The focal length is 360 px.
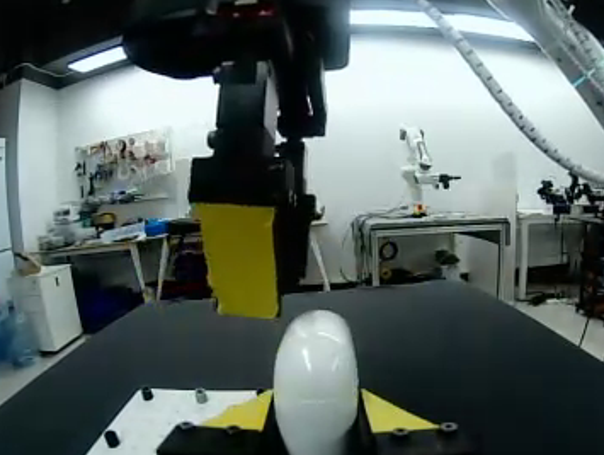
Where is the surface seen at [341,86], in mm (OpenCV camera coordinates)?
(338, -1282, 3063)

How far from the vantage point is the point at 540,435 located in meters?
0.202

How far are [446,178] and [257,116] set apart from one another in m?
2.632

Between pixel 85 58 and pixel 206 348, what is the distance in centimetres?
334.6

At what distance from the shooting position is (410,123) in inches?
119.49

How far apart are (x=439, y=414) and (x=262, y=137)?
0.283 metres

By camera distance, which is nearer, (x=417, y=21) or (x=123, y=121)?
(x=417, y=21)

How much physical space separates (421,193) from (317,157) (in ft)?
3.089

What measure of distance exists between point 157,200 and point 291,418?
337.0cm

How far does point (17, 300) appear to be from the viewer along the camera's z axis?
6.662 ft

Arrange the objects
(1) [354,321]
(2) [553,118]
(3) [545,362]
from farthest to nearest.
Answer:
(2) [553,118] → (1) [354,321] → (3) [545,362]

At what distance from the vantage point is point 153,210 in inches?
124.40

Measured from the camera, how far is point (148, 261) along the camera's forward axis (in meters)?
2.980

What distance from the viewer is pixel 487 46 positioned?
296.5 centimetres

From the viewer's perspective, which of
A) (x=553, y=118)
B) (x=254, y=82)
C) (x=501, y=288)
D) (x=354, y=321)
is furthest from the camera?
(x=553, y=118)

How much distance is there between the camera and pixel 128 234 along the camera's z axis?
269.1cm

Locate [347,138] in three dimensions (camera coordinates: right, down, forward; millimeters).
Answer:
(394, -779, 3070)

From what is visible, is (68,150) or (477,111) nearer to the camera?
(477,111)

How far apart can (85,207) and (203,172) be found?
377.6 cm

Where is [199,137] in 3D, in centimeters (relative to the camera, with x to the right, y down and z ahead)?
(-93.3, -83.2, 312.8)

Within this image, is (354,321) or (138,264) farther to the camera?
(138,264)

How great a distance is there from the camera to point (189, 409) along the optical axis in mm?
290

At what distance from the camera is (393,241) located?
2.861m
